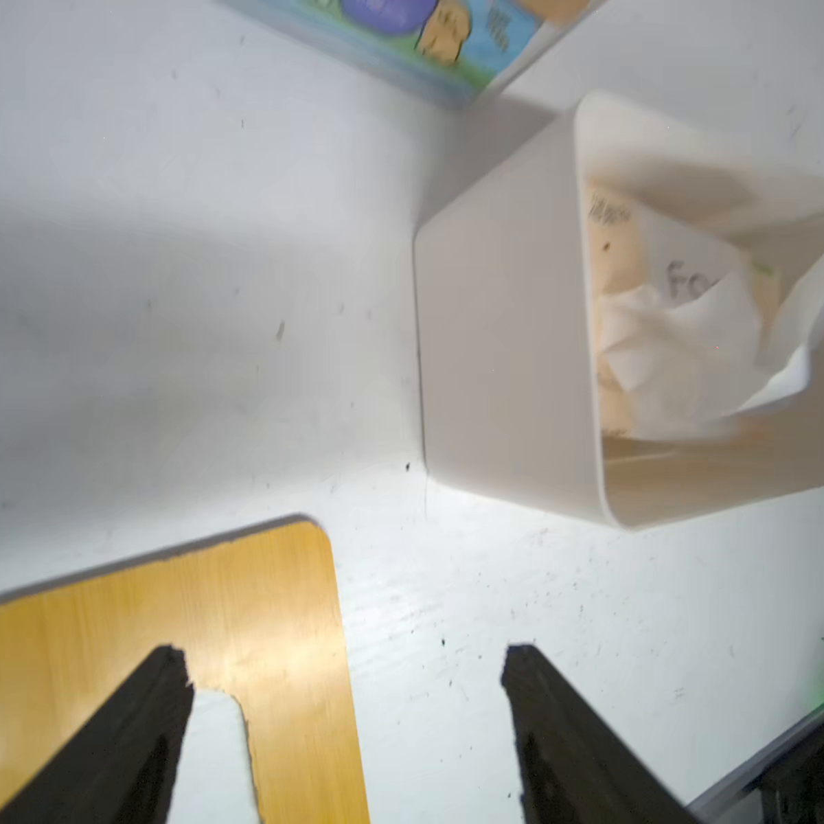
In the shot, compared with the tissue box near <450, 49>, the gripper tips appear lower.
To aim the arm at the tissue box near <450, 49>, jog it 5cm right and 13cm up.
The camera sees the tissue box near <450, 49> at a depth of 21cm.
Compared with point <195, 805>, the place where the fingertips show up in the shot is higher.
